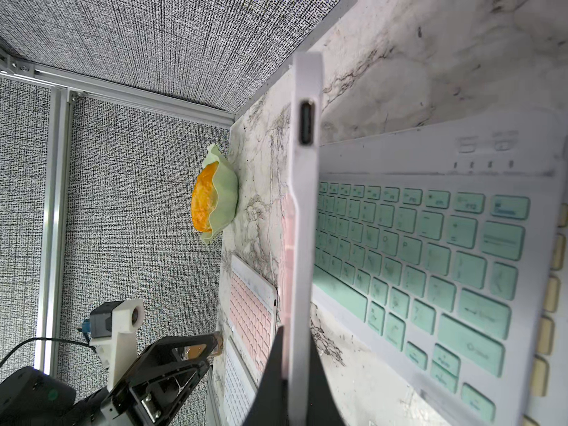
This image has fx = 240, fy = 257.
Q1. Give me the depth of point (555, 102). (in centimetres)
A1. 10.0 cm

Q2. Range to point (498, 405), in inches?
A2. 4.3 in

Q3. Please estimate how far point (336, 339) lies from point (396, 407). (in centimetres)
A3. 7.1 cm

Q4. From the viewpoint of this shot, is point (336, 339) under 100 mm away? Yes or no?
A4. No

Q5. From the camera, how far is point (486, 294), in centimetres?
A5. 11.7 cm

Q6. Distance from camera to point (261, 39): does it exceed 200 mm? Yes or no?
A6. Yes

